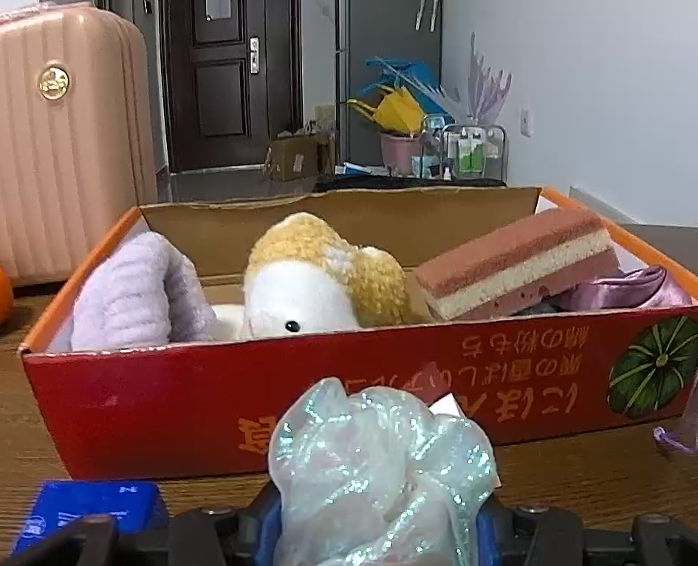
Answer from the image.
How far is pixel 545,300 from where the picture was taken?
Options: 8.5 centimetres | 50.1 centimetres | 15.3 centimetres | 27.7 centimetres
27.7 centimetres

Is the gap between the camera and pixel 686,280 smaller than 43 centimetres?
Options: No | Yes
Yes

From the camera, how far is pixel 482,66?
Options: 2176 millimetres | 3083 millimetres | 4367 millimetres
2176 millimetres

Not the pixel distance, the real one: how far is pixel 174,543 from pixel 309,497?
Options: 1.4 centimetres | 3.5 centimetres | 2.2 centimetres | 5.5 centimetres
3.5 centimetres

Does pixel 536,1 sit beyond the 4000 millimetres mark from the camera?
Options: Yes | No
No

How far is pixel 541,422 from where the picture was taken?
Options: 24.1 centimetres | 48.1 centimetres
24.1 centimetres

